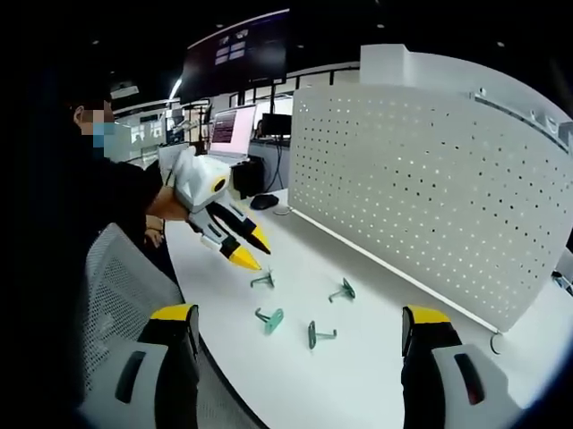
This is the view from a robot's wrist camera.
### Is the spot at pixel (350, 273) nearer than 0.16 m to the camera or not? Return JSON.
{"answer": false}

### Is the spot at pixel (336, 298) nearer than 0.2 m to the camera or not? Return JSON.
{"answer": false}

### Is the spot at pixel (347, 153) nearer than 0.6 m to the camera or not? Return JSON.
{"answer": true}

### Is the spot at pixel (298, 121) nearer than 0.8 m to the camera or not? Return JSON.
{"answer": true}

